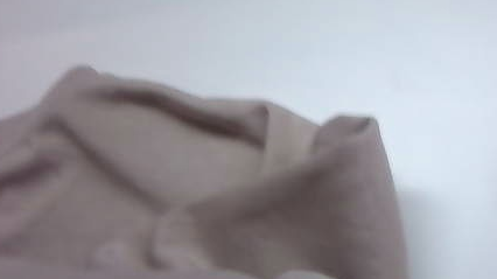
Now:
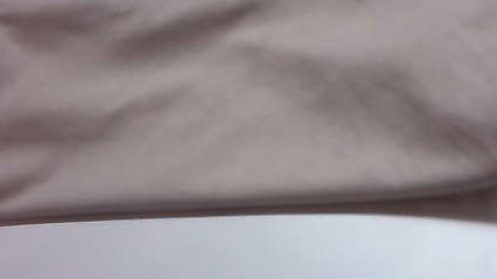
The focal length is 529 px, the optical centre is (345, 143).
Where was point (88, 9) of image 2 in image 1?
out of view
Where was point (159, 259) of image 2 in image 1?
out of view
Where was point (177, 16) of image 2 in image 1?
out of view
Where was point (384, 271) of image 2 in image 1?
out of view
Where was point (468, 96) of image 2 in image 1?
out of view
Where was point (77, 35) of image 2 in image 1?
out of view
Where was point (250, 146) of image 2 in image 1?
out of view
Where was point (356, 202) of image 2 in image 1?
out of view
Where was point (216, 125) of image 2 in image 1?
out of view
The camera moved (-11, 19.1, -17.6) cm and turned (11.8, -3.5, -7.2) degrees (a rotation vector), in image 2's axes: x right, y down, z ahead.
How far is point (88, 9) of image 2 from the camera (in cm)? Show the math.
Same point in image 1: out of view, so can't triangulate
Depth by eye ≈ 45.6 cm
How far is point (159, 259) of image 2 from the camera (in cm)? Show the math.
Same point in image 1: out of view, so can't triangulate
Depth by eye ≈ 33.5 cm
